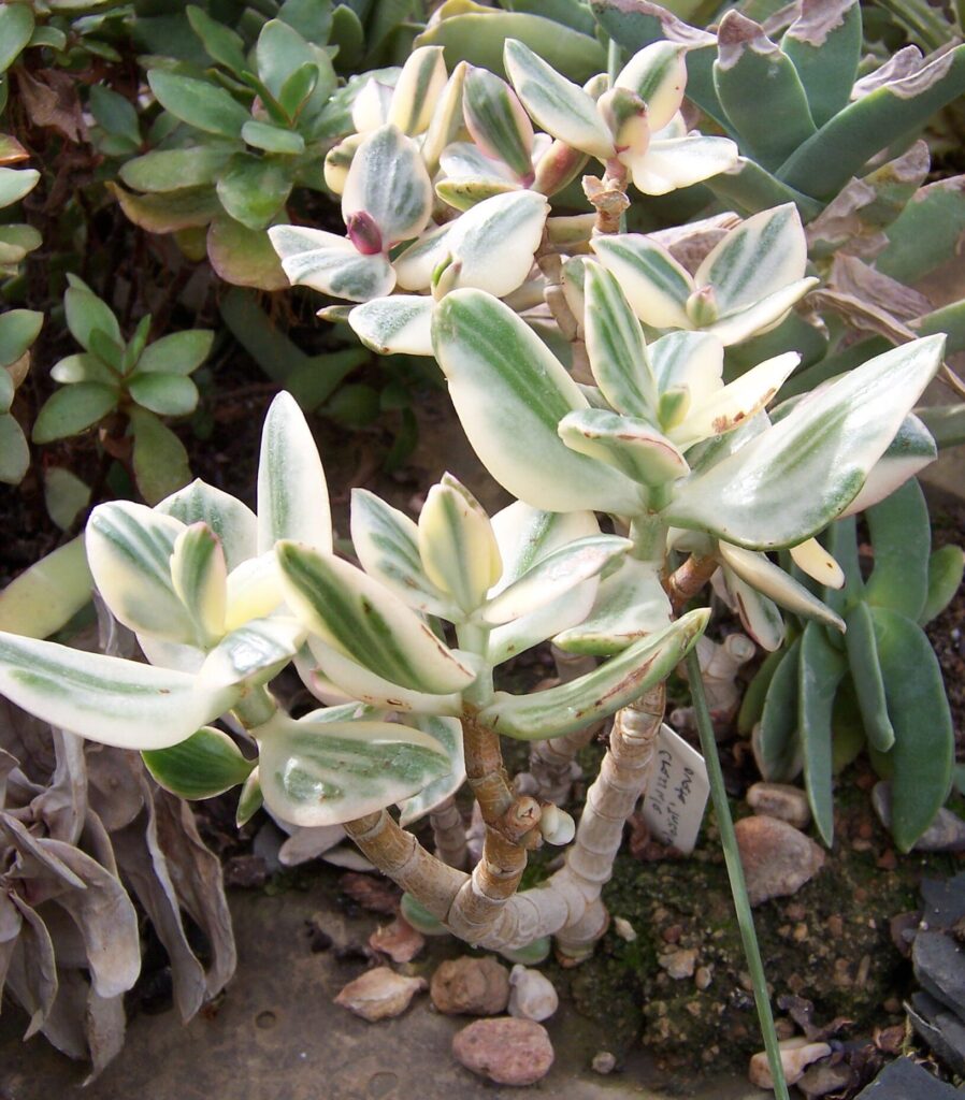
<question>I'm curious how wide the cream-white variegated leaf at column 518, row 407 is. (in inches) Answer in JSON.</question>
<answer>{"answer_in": 1.2}</answer>
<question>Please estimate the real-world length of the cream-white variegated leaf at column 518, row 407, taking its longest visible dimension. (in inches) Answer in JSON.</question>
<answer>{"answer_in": 2.7}</answer>
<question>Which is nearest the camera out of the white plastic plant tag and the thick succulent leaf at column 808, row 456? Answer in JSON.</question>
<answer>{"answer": "thick succulent leaf"}</answer>
